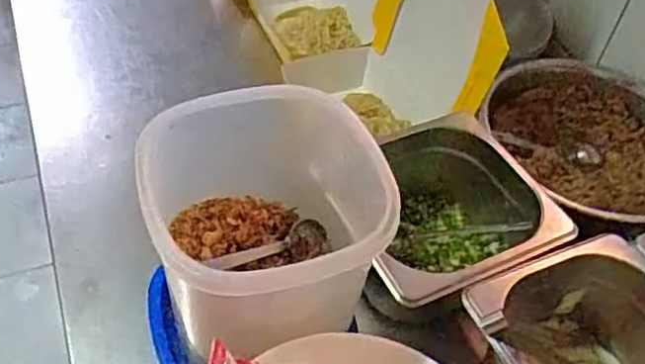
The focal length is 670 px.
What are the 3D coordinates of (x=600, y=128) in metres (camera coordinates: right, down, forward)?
(0.288, -0.056, 0.711)

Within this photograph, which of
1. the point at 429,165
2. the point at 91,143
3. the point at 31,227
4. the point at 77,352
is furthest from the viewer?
the point at 31,227

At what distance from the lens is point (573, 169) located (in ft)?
2.22

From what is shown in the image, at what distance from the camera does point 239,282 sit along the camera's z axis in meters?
0.39

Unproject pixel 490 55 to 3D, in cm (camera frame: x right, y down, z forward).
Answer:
(15.5, -11.7, 62.7)

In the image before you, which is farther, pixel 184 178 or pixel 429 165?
pixel 429 165

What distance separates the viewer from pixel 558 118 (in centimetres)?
71.1

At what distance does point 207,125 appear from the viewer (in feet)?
1.70

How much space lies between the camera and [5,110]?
1.88 meters

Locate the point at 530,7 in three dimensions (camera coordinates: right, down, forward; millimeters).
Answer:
(256, -215, 830)

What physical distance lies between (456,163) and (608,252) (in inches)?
6.24

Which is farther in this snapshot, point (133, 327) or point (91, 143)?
point (91, 143)

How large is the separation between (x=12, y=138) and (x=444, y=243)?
154.6 centimetres

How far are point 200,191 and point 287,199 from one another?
76 mm

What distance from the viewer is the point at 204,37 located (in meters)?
0.83

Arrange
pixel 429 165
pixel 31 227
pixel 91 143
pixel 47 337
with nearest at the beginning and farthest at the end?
pixel 429 165
pixel 91 143
pixel 47 337
pixel 31 227

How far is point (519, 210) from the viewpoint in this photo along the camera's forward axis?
660 mm

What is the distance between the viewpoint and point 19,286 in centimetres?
154.4

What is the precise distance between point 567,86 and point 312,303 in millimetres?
369

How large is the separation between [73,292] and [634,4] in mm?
656

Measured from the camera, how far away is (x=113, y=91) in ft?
2.55

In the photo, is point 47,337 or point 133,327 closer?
point 133,327

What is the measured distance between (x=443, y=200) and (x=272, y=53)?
0.29 m
